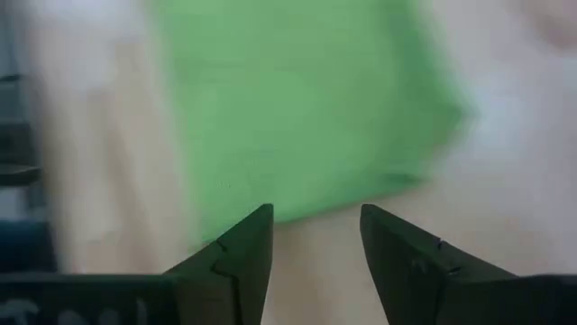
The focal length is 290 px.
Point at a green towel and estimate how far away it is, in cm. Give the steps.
Location: (317, 104)
Edges: (177, 121), (441, 69)
Span in pixels = √((441 - 177)² + (121 - 69)²) = 269 px
Real span ≈ 15.9 cm
Distance = focal length · real span / span in pixels = 290 · 15.9 / 269 = 17.1 cm
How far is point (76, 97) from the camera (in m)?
0.239
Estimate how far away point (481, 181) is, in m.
0.129
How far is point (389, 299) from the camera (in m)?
0.083
